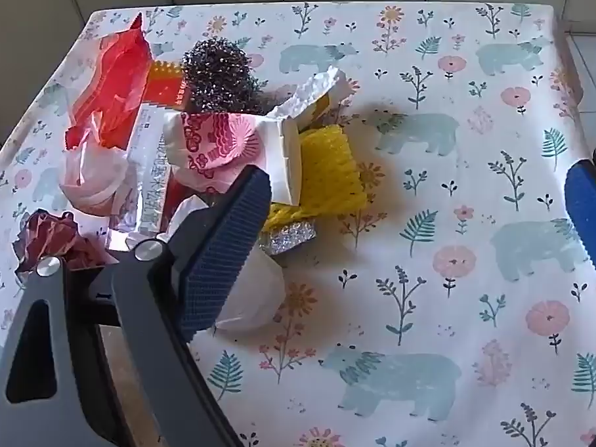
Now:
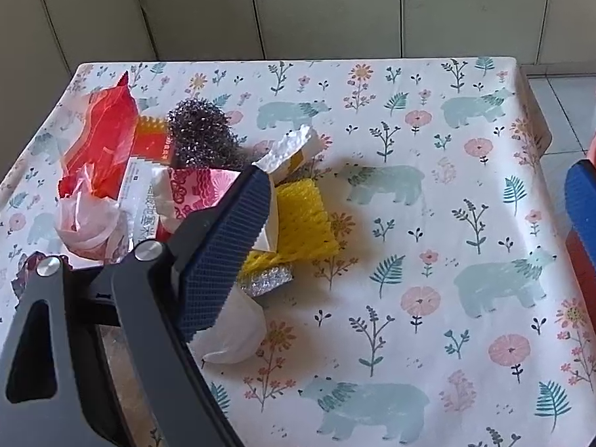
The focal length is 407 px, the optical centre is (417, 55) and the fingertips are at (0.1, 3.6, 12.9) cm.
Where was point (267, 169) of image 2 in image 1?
[290, 115]
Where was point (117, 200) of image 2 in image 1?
[126, 150]
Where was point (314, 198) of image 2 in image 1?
[341, 146]
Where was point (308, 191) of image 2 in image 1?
[335, 139]
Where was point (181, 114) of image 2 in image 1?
[198, 55]
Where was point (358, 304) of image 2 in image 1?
[386, 264]
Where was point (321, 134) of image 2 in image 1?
[348, 77]
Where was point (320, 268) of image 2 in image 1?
[346, 223]
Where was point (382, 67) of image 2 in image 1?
[413, 9]
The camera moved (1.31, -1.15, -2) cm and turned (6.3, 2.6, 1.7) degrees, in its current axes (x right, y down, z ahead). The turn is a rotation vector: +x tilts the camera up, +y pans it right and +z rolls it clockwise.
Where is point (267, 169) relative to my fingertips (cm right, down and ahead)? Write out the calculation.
Same point in image 1: (290, 115)
Lens distortion: too large to triangulate
Estimated depth ~ 25.1 cm
Right of the camera ~ -10.0 cm
Down from the camera ~ 7.6 cm
Offset = (right, down, depth) - fingertips = (-10.0, 7.6, 25.1) - (0.1, 3.6, 12.9) = (-10.1, 4.0, 12.2) cm
Would closing now pinch that exact spot? no
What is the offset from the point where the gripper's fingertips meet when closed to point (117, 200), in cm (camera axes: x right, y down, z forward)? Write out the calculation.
Same point in image 1: (126, 150)
Lens distortion: too large to triangulate
Estimated depth ~ 21.3 cm
Right of the camera ~ -21.0 cm
Down from the camera ~ 10.2 cm
Offset = (right, down, depth) - fingertips = (-21.0, 10.2, 21.3) - (0.1, 3.6, 12.9) = (-21.1, 6.6, 8.4) cm
Would closing now pinch that exact spot? no
